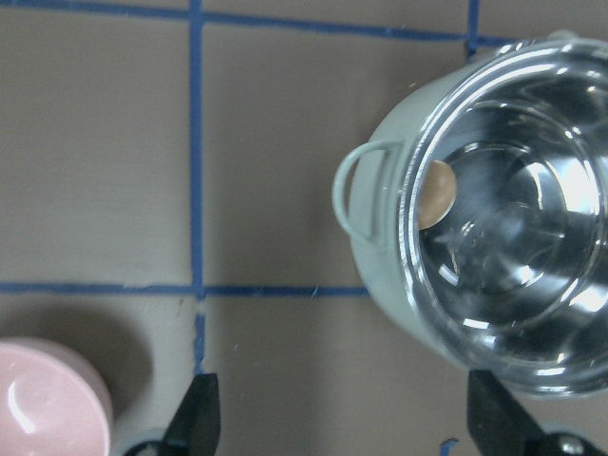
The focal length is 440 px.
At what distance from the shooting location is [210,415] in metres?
0.14

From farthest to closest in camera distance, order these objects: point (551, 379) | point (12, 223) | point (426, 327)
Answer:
point (12, 223) > point (551, 379) > point (426, 327)

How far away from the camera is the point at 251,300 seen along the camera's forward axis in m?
0.39

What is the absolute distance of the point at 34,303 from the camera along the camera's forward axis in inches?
14.57

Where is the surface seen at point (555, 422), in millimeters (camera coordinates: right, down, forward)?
(251, 195, 444)

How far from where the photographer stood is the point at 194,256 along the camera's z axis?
0.38 metres

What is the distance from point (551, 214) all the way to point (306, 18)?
26.7 cm

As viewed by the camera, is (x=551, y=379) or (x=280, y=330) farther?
(x=280, y=330)

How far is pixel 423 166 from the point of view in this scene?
0.862ft

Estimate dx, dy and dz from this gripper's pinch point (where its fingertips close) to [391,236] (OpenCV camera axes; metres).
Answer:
(0.039, -0.054, 0.107)

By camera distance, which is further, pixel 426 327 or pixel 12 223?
pixel 12 223

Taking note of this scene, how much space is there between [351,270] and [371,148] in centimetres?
15.6

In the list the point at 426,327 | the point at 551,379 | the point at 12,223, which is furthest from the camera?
the point at 12,223

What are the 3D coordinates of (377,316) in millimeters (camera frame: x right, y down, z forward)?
(66, 81, 409)

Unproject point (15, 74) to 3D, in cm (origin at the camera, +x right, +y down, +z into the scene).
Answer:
(-23.3, -12.4, 35.1)

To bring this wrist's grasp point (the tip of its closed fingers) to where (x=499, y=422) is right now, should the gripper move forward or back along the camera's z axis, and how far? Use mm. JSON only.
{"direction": "back", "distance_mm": 38}

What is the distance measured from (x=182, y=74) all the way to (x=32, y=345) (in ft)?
0.80

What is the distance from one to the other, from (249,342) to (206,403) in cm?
27.2

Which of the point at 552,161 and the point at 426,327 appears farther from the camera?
the point at 552,161

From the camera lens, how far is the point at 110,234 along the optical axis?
0.37 metres

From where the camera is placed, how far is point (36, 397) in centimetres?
37.0

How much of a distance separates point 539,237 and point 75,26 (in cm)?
42.1

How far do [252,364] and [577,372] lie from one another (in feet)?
0.84

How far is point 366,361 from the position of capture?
16.22 inches

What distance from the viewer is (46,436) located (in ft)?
1.22

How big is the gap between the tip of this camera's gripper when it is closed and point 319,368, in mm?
257

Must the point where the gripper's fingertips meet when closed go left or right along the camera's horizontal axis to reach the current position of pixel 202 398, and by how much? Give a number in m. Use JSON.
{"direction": "left", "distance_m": 0.043}
